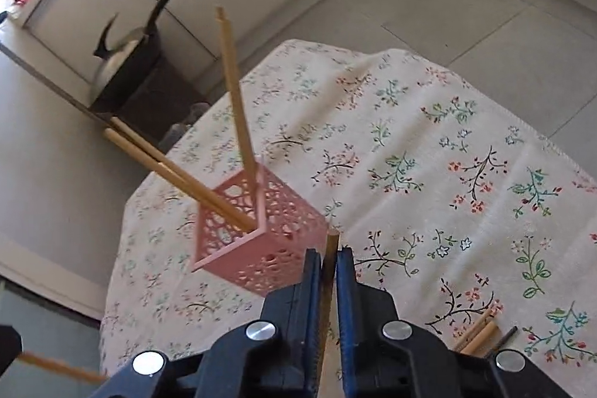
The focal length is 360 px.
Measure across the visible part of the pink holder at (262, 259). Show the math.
Real size: about 9.2 cm
Edges: (221, 277), (292, 189)
Apparent size = sqrt((292 - 221)^2 + (277 - 189)^2) = 113 px
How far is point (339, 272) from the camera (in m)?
0.10
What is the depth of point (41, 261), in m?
0.47
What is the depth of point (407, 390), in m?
0.07
